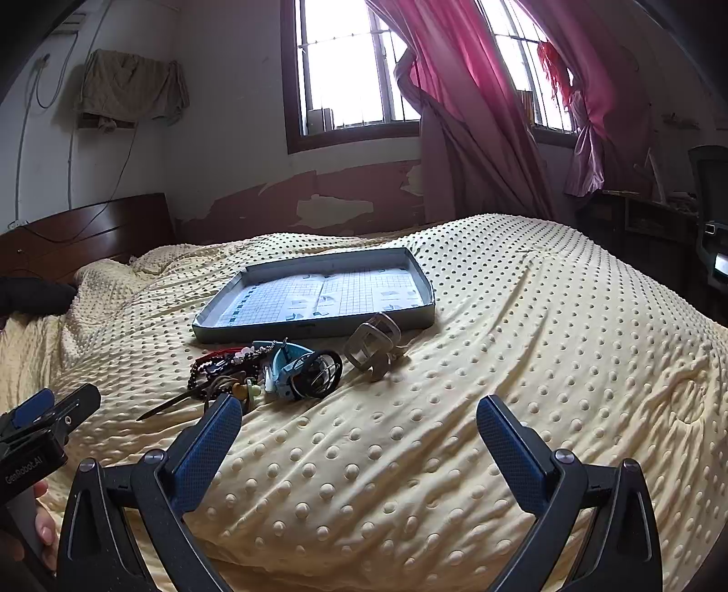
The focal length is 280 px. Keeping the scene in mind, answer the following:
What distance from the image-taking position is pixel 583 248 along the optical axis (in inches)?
17.91

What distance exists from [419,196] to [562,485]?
50.19 inches

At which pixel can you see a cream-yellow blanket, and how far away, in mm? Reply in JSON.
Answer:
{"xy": [501, 319], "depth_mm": 313}

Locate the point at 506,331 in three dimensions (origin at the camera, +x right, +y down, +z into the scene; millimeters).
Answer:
(169, 16, 291)

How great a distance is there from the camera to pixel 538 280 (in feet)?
1.185

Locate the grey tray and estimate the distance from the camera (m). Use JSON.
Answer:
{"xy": [319, 326], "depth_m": 0.345}

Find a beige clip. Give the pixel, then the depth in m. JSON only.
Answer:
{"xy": [373, 346], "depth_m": 0.289}

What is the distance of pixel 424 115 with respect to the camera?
0.993 metres

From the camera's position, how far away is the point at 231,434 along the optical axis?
0.097 m

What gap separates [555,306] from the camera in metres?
0.295

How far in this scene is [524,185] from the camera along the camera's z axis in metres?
0.930

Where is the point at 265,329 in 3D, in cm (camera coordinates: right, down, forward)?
(-12.0, 1.5, 34.5)

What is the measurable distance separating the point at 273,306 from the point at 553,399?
0.409 m

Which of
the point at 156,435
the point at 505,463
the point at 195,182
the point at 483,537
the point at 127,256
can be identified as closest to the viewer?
the point at 505,463

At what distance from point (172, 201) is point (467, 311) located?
1.782m

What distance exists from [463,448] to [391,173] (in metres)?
1.217

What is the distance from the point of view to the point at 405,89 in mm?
963

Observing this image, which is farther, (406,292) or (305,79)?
(305,79)

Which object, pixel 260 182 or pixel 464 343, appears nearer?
pixel 464 343

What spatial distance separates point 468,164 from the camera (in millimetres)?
1016
